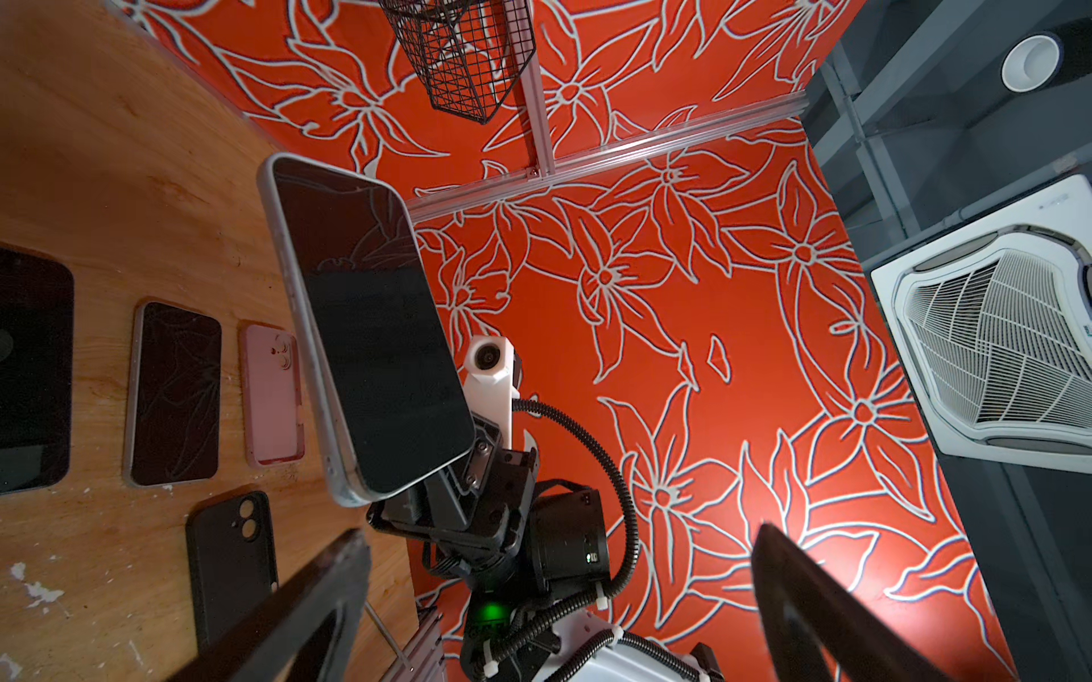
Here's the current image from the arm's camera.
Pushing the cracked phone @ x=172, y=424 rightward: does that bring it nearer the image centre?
yes
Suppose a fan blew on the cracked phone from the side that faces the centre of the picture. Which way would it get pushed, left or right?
left
